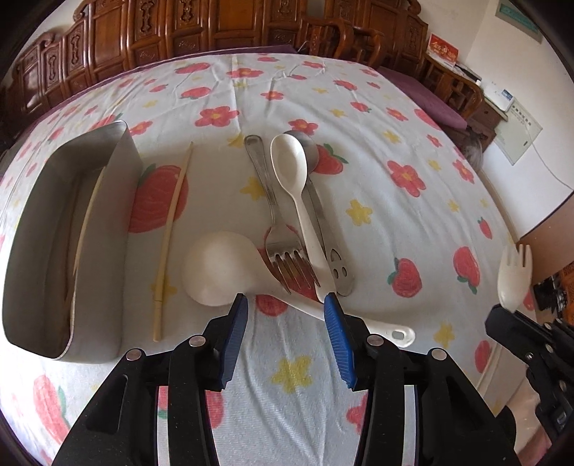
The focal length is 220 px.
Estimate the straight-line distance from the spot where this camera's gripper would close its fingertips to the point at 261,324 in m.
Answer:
0.024

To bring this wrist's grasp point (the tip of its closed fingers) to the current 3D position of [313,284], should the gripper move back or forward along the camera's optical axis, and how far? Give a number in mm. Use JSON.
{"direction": "forward", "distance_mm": 21}

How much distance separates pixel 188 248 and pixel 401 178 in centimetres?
22.9

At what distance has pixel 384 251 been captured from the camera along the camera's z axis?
17.2 centimetres

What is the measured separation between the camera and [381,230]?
18.1 centimetres

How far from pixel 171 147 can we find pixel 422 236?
27.5 centimetres

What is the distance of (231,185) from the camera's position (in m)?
0.183

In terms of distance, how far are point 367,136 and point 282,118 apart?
0.368 feet

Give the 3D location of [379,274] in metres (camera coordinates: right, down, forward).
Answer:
(0.072, 0.024, 0.162)

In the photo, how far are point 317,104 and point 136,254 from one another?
0.976 ft

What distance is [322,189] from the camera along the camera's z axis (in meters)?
0.194

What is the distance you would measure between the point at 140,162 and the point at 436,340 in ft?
1.044

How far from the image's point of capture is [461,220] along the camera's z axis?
8.17 inches

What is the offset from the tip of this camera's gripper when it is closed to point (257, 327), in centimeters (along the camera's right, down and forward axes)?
(-1.9, 1.9, 0.3)

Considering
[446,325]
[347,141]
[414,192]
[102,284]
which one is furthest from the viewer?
[347,141]

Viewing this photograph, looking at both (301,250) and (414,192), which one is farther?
(414,192)

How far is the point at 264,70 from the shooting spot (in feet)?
1.075

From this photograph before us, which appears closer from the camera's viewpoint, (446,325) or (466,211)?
(446,325)

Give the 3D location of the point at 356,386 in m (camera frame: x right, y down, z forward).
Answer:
(0.025, 0.050, 0.063)

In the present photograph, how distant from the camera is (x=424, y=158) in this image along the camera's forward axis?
253 millimetres

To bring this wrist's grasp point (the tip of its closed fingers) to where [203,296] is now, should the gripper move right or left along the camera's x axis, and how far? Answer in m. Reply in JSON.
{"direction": "left", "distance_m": 0.053}

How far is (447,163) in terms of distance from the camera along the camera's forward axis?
0.263m

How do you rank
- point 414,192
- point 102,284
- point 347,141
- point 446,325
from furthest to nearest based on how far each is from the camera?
point 347,141, point 414,192, point 446,325, point 102,284

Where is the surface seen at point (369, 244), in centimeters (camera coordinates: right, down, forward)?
(6.8, 0.0, 17.3)

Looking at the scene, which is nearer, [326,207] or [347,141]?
[326,207]

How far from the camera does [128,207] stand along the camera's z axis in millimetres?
153

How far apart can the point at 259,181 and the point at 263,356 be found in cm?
14.1
